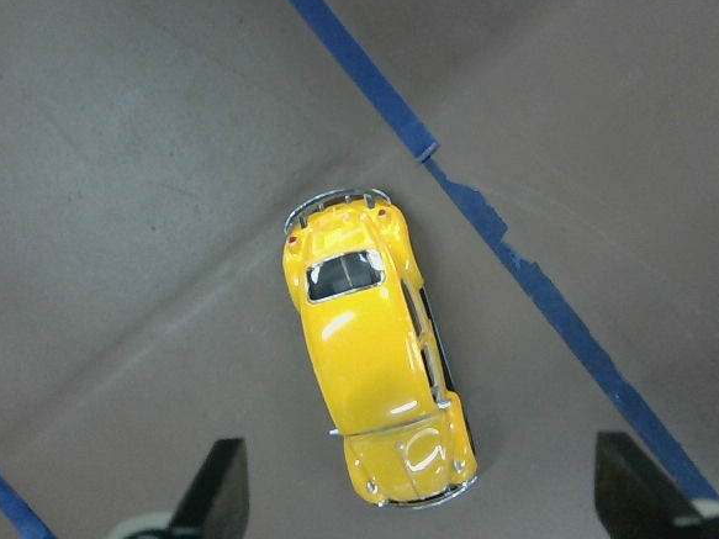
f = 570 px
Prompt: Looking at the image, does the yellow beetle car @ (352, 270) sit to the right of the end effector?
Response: No

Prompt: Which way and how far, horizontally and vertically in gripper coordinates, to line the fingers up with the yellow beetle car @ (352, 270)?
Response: Left 2.0 centimeters; up 4.4 centimeters

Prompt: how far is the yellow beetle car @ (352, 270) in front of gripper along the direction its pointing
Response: Around 3.8 centimeters

